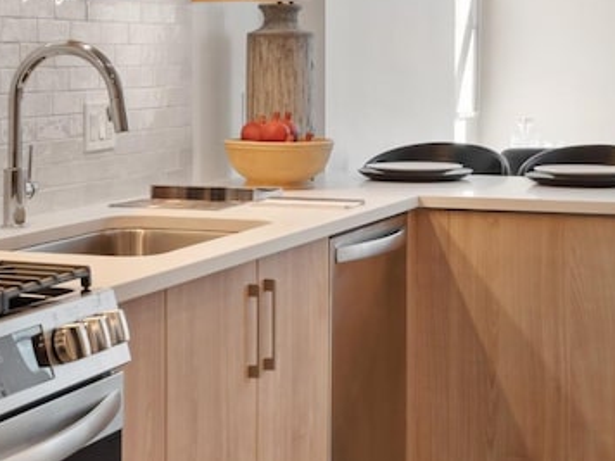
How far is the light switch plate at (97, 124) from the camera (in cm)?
364.1
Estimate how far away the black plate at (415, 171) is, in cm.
424.2
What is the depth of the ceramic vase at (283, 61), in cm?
423.0
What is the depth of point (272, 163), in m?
3.996
